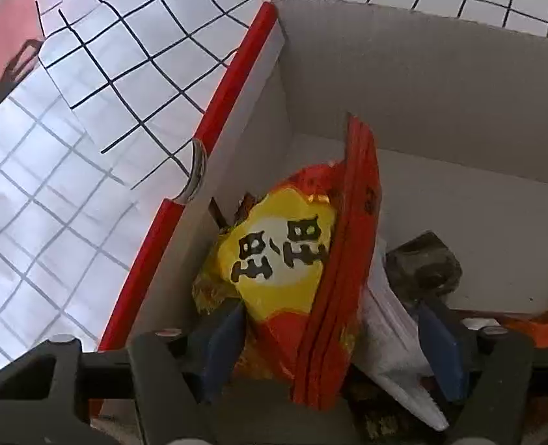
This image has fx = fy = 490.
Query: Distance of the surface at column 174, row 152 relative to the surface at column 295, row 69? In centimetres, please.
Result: roughly 11.0 cm
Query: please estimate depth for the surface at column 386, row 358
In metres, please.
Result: Its depth is about 0.178 m.
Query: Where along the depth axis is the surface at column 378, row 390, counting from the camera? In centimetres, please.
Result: Looks like 20.1 cm.
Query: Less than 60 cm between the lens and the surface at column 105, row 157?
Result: Yes
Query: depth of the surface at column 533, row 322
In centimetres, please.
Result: It's 19.4 cm away.
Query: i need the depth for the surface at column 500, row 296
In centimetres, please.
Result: It's about 24.6 cm away.
